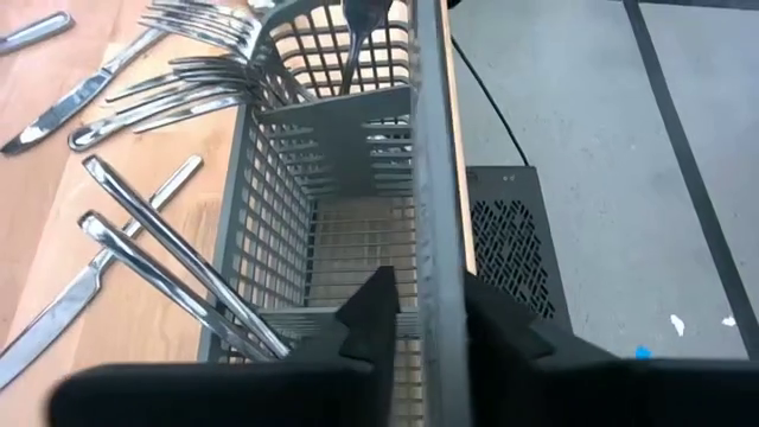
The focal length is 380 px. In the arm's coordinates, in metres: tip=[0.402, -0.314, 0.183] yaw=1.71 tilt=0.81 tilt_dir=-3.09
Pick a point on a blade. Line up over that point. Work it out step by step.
Blade: at (51, 322)
Spot straight below the gripper: (419, 280)
Error right in the image ≈ -0.223 m
Error up in the image ≈ 0.015 m (as if seen from straight overhead; perspective puts the point's pixel below the landing spot)
Image right, in the arm's axes = (cos(yaw), sin(yaw)) = (cos(1.71), sin(1.71)) = (-0.139, 0.990)
Image up, in the arm's axes = (-sin(yaw), cos(yaw)) = (-0.990, -0.139)
Move = error right · image right + error up · image up = -0.223 · (-0.139, 0.990) + 0.015 · (-0.990, -0.139) = (0.016, -0.223) m
New position = tip + move = (0.402, -0.314) + (0.016, -0.223) = (0.418, -0.537) m
Length of the move = √(0.016² + (-0.223)²) = 0.224 m
Lined up before moving (within 0.02 m)? 0.224 ≥ 0.02, so no
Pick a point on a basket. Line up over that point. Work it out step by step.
Basket: at (320, 214)
Spot straight below the gripper: (419, 280)
Error right in the image ≈ -0.043 m
Error up in the image ≈ 0.104 m
Image right, in the arm's axes = (cos(yaw), sin(yaw)) = (cos(1.71), sin(1.71)) = (-0.139, 0.990)
Image up, in the arm's axes = (-sin(yaw), cos(yaw)) = (-0.990, -0.139)
Move = error right · image right + error up · image up = -0.043 · (-0.139, 0.990) + 0.104 · (-0.990, -0.139) = (-0.097, -0.057) m
New position = tip + move = (0.402, -0.314) + (-0.097, -0.057) = (0.305, -0.371) m
Length of the move = √((-0.097)² + (-0.057)²) = 0.113 m
Lined up before moving (within 0.02 m)? 0.113 ≥ 0.02, so no
